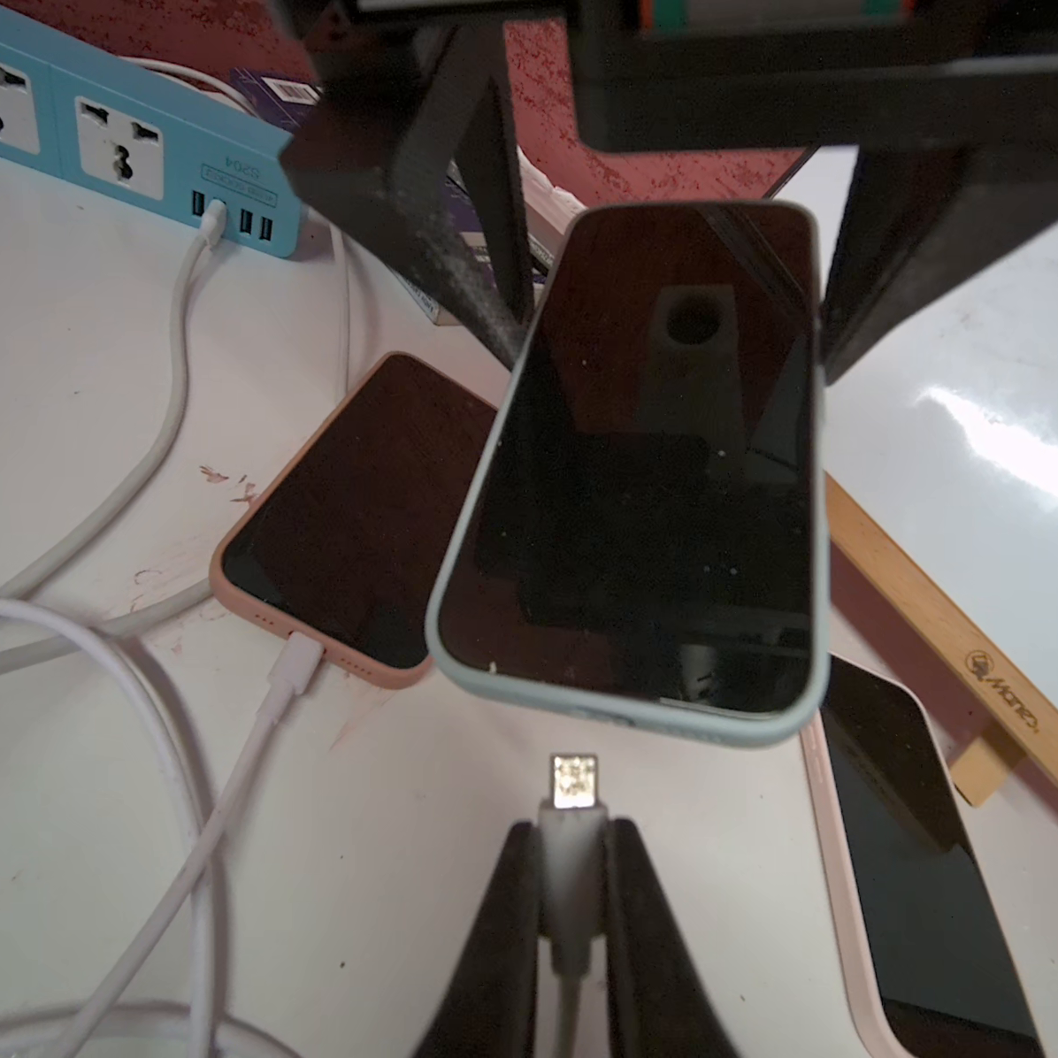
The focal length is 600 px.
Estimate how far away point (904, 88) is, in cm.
7.1
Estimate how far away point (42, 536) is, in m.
0.172
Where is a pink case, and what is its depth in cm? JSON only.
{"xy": [384, 676], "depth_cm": 18.6}
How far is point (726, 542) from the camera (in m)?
0.110
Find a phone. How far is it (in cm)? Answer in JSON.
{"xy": [632, 587], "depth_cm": 10.7}
